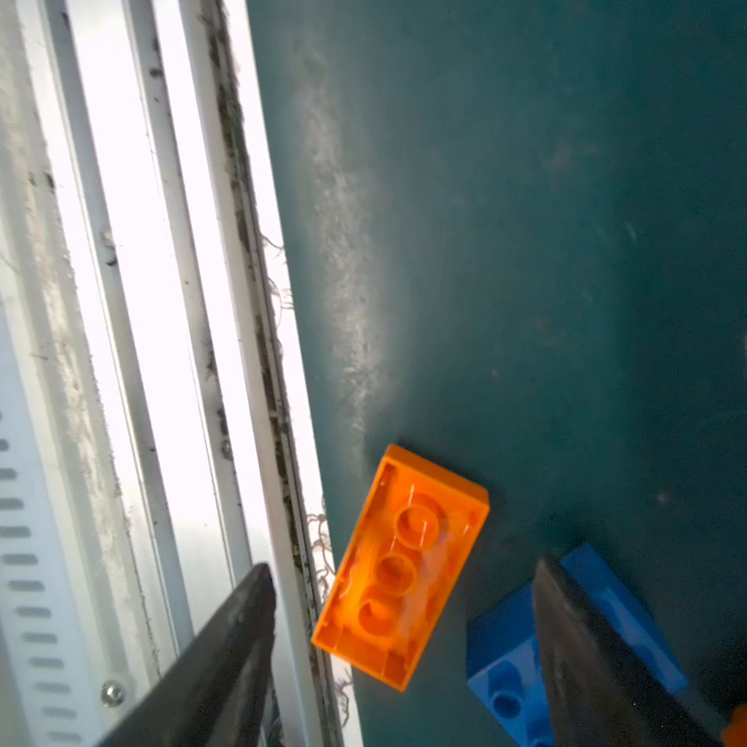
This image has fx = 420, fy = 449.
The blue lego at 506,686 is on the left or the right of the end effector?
Right, as far as I can tell.
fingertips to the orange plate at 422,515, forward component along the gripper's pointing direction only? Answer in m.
The orange plate at 422,515: 0.025m.
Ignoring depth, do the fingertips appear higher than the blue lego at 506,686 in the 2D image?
Yes.
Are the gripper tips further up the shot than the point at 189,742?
Yes.
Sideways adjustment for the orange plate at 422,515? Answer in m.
For the orange plate at 422,515: 0.009m to the right.
